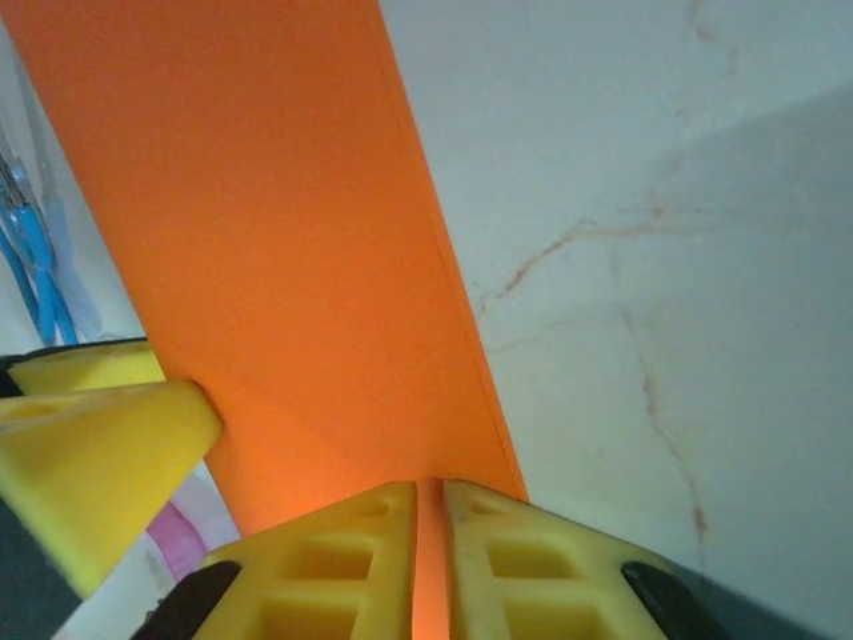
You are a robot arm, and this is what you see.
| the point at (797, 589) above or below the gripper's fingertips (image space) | below |
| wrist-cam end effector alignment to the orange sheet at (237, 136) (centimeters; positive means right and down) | [-3, -6] |
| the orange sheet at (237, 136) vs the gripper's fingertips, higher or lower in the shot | higher |
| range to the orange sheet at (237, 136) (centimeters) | 9 |
